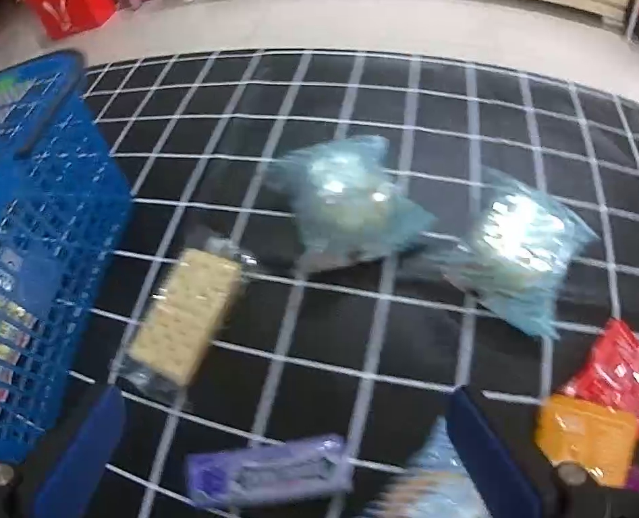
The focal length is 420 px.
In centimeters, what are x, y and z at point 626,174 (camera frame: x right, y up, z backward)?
(24.9, 6.9, -26.0)

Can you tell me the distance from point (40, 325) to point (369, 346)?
196 millimetres

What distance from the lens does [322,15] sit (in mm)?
1187

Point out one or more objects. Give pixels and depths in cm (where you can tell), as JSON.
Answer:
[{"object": "clear-wrapped cracker packet", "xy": [185, 316]}, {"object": "light blue cracker packet", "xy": [425, 514], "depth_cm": 16.1}, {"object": "purple packet", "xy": [270, 471], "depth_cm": 18.0}, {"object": "orange packet", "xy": [587, 437], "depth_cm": 16.9}, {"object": "red packet", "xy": [617, 370], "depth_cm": 19.0}]

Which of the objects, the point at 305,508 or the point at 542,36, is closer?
the point at 305,508

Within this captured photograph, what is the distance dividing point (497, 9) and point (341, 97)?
4.073 feet

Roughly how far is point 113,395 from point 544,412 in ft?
0.658

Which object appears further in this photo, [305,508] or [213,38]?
[213,38]

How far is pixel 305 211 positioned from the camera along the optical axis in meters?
0.241

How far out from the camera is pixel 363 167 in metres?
0.241

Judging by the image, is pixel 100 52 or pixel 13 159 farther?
pixel 100 52

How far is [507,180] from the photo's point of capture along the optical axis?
10.53 inches

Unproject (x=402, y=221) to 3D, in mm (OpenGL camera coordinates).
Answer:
(48, 22, -235)

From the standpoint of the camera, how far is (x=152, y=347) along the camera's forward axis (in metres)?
0.219

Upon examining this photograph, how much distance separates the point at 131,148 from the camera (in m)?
0.330

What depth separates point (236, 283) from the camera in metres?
0.243

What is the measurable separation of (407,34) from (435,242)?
3.570 ft

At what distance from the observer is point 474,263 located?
0.216 m
